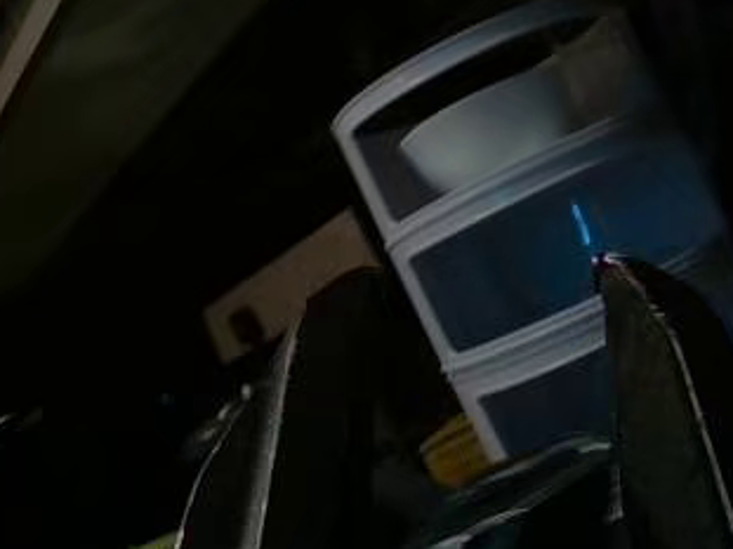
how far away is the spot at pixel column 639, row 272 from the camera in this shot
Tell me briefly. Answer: Maybe 9.8 centimeters.
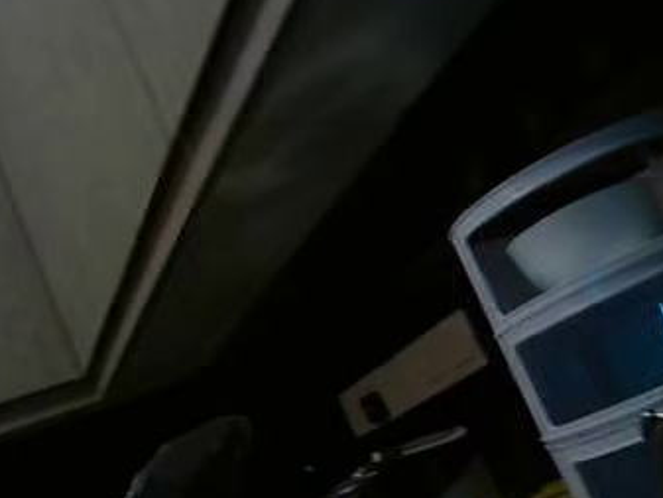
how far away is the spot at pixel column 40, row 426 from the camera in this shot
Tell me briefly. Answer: Maybe 129.9 centimeters.
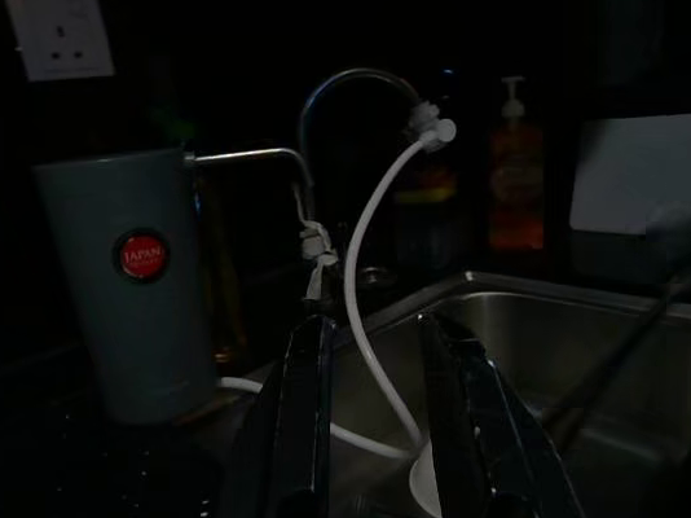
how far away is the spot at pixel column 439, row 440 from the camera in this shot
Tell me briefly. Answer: Maybe 8.4 centimeters.
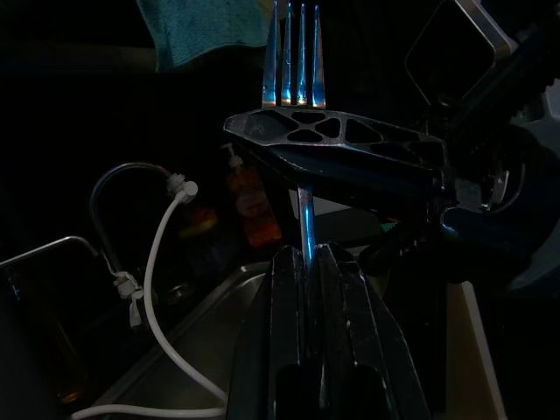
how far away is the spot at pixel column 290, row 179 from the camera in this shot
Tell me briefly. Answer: Maybe 10.6 centimeters.
